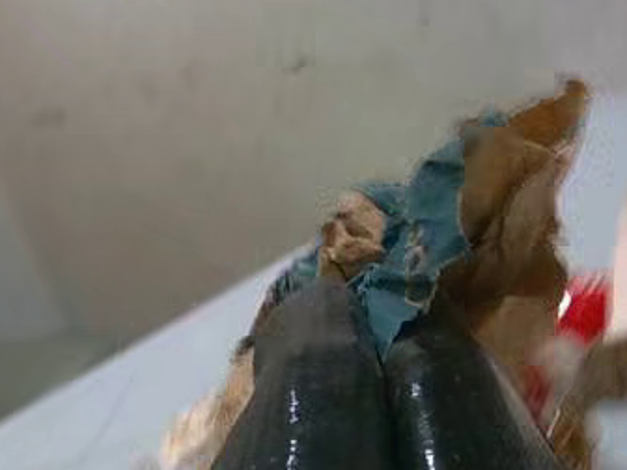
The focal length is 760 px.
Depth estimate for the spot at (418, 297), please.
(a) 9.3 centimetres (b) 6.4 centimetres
(a) 9.3 centimetres

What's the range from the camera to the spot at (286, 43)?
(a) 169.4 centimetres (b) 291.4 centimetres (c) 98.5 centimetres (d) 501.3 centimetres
(c) 98.5 centimetres

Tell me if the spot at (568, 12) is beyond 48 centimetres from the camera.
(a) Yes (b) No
(a) Yes

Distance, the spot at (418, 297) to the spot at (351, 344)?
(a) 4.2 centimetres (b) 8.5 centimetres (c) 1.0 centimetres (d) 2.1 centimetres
(d) 2.1 centimetres

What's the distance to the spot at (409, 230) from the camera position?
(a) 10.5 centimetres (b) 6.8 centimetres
(a) 10.5 centimetres

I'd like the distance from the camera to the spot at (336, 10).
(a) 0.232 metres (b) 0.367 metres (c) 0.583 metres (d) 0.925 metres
(d) 0.925 metres

